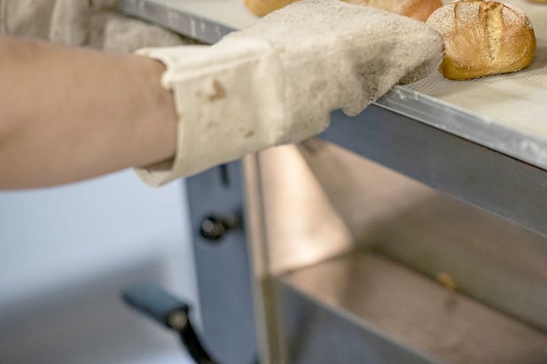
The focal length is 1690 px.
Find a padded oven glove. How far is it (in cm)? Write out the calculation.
Position in the image: (286, 80)
Edge pixels: (137, 170), (427, 27)
Span in pixels = √((427 - 137)² + (170 - 27)²) = 323 px
Actual span ≈ 25.3 cm
Distance from the camera = focal length × actual span / span in pixels = 1690 × 25.3 / 323 = 132.4 cm
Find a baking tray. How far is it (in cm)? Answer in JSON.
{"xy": [519, 93], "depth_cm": 136.4}
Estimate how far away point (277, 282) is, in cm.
184.9
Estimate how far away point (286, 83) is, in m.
1.310
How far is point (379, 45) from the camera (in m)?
1.348
